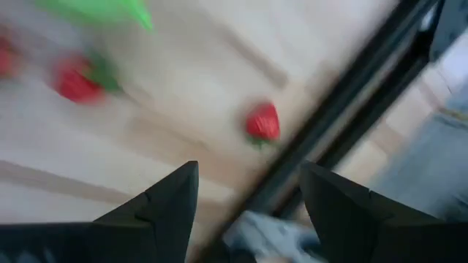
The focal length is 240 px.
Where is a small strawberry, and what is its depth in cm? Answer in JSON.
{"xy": [263, 122], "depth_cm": 21.0}
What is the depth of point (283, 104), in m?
0.237
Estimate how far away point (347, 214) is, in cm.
7.2
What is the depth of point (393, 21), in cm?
22.1
